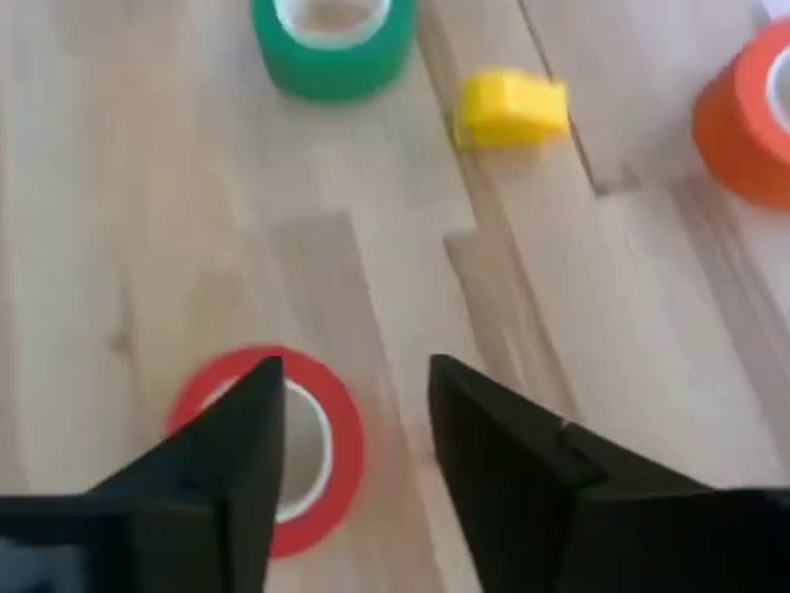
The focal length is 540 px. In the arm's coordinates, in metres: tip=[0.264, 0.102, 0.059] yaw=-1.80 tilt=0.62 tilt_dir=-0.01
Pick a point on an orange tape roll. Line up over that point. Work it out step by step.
Orange tape roll: at (772, 154)
Going straight down, the gripper lands at: (382, 401)
Offset right in the image ≈ 0.123 m
Offset up in the image ≈ 0.075 m
Image right, in the arm's axes = (cos(yaw), sin(yaw)) = (cos(-1.80), sin(-1.80)) = (-0.227, -0.974)
Image up, in the arm's axes = (-sin(yaw), cos(yaw)) = (0.974, -0.227)
Move = offset right · image right + offset up · image up = 0.123 · (-0.227, -0.974) + 0.075 · (0.974, -0.227) = (0.045, -0.137) m
Target = tip + move = (0.264, 0.102) + (0.045, -0.137) = (0.309, -0.035) m
Length of the move = √(0.045² + (-0.137)²) = 0.144 m
Lined up to begin with (within 0.02 m)? 0.144 ≥ 0.02, so no
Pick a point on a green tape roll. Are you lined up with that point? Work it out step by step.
Green tape roll: at (326, 66)
Going straight down, the gripper lands at: (382, 401)
Offset right in the image ≈ -0.017 m
Offset up in the image ≈ 0.116 m
Image right, in the arm's axes = (cos(yaw), sin(yaw)) = (cos(-1.80), sin(-1.80)) = (-0.227, -0.974)
Image up, in the arm's axes = (-sin(yaw), cos(yaw)) = (0.974, -0.227)
Move = offset right · image right + offset up · image up = -0.017 · (-0.227, -0.974) + 0.116 · (0.974, -0.227) = (0.117, -0.010) m
Target = tip + move = (0.264, 0.102) + (0.117, -0.010) = (0.381, 0.092) m
Length of the move = √(0.117² + (-0.010)²) = 0.117 m
Lined up (within 0.02 m)? 0.117 ≥ 0.02, so no
